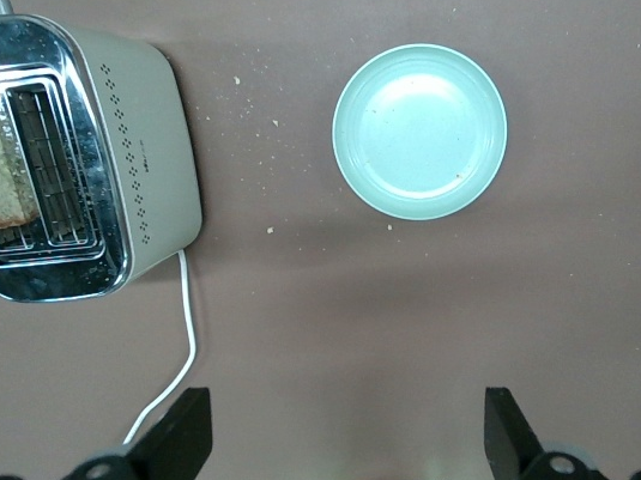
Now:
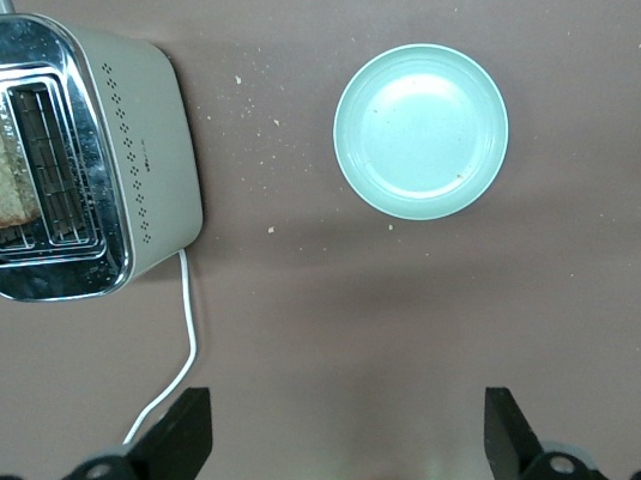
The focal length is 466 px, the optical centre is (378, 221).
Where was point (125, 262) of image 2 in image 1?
[124, 263]
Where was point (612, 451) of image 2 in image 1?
[612, 451]
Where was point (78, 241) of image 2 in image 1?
[77, 241]
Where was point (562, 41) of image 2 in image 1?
[561, 41]
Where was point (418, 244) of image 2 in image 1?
[417, 244]
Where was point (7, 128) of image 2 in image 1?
[6, 129]
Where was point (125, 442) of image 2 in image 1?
[125, 442]
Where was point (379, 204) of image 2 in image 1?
[378, 204]
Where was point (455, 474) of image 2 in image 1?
[455, 474]
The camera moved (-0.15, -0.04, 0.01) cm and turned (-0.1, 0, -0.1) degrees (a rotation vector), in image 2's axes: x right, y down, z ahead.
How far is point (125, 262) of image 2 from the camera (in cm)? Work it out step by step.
Match in image 1: (124, 263)
Lens distortion: small
Without the rotation = (124, 263) rotated by (0.1, 0, 0.1) degrees = (124, 262)
Shift in x = 124 - 125 = -1 px, too small to triangulate
Depth by eye: about 41.8 cm
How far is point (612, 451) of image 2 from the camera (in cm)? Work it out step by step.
Match in image 1: (612, 451)
Lens distortion: small
Without the rotation = (612, 451) rotated by (0.1, 0, 0.1) degrees = (611, 450)
Shift in x = 611 - 612 = -1 px, too small to triangulate
Depth by eye: about 64.5 cm
